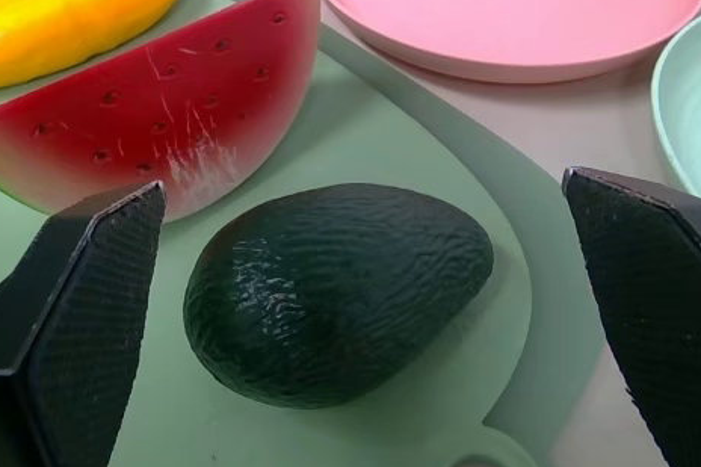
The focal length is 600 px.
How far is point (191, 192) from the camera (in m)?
0.195
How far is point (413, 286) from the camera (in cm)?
14.4
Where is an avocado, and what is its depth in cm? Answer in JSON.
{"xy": [333, 286], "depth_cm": 13.6}
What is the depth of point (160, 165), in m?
0.184
